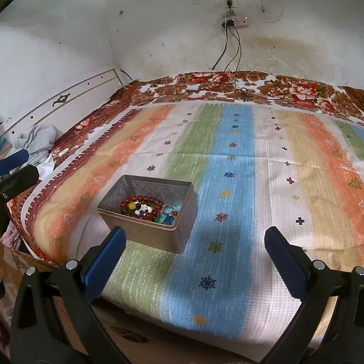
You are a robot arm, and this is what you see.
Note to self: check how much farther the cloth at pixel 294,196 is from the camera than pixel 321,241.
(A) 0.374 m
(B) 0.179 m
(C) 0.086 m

C

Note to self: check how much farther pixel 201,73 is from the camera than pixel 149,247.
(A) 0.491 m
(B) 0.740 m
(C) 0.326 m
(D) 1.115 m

B

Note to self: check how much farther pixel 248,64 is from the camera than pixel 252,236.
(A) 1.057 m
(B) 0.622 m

B

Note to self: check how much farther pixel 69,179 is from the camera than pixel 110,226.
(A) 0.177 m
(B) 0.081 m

A

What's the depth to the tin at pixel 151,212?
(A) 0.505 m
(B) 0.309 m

B

